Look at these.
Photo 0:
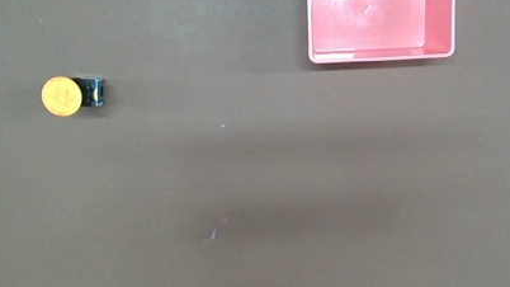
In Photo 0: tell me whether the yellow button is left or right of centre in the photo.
Left.

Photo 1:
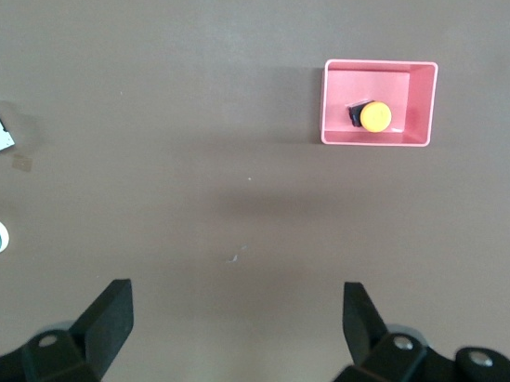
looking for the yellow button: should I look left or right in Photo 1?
Right.

